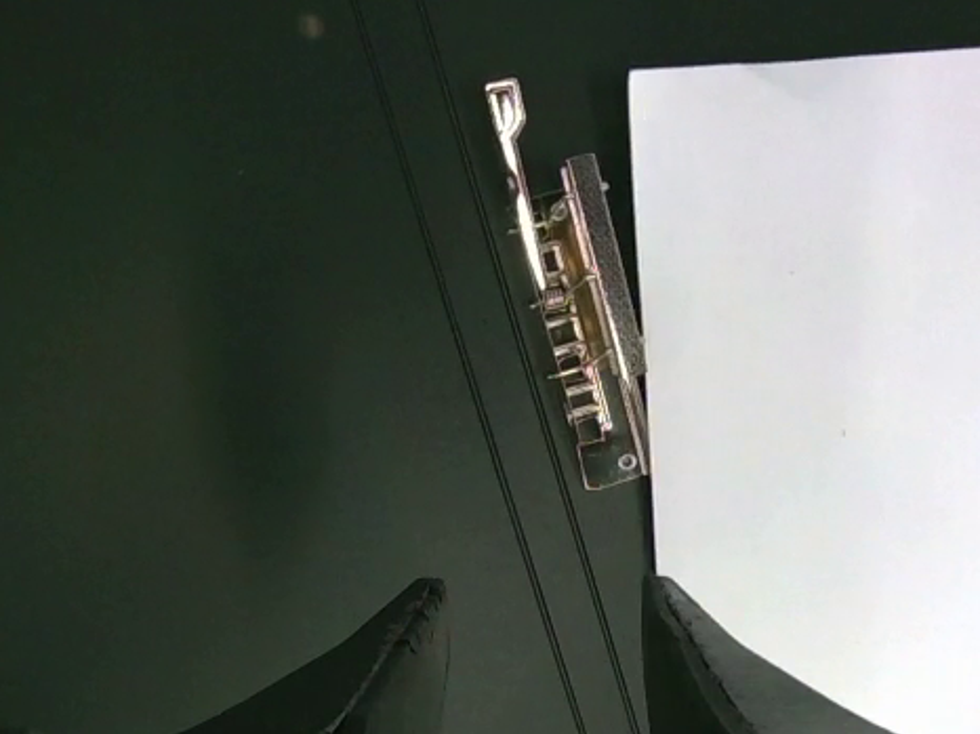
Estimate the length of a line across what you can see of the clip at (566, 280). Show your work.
Real size ≈ 2.9 cm
Edge pixels: (535, 289), (621, 267)
Size in the image = √((621 - 535)² + (289 - 267)²) = 89 px
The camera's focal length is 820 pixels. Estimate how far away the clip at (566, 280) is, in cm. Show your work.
Depth = focal length · real size / size in the image = 820 · 2.9 / 89 = 26.7 cm
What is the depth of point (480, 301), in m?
0.27
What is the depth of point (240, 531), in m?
0.26
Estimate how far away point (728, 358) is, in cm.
29.1
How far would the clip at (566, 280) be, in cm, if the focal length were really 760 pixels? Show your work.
Depth = focal length · real size / size in the image = 760 · 2.9 / 89 = 24.8 cm
